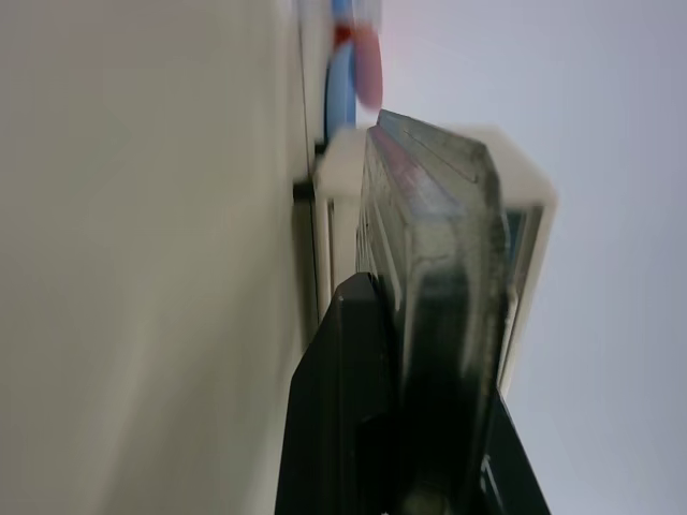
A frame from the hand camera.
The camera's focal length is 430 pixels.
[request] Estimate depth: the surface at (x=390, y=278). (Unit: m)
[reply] 0.069
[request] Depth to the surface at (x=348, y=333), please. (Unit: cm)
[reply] 6.8
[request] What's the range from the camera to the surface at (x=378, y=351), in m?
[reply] 0.066
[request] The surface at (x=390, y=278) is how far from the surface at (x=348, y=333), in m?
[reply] 0.011
